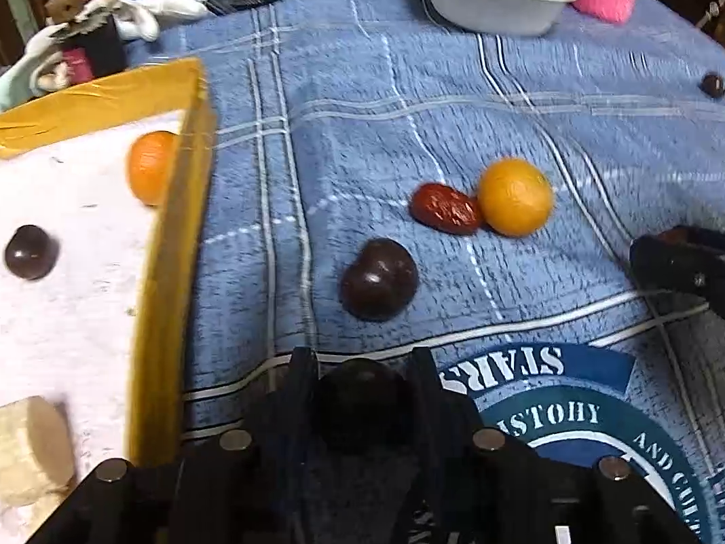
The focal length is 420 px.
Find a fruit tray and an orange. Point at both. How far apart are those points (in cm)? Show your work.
Fruit tray: at (109, 352), depth ≈ 14.4 cm
Orange: at (512, 190), depth ≈ 15.9 cm
Offset across the image ≈ 17.6 cm
Depth offset = 15.9 − 14.4 = 1.5 cm
Distance = √(offset across the image² + depth offset²) = √(17.6² + 1.5²) = 17.7 cm
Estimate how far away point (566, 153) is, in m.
0.209
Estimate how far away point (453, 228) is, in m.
0.171
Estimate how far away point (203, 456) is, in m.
0.072
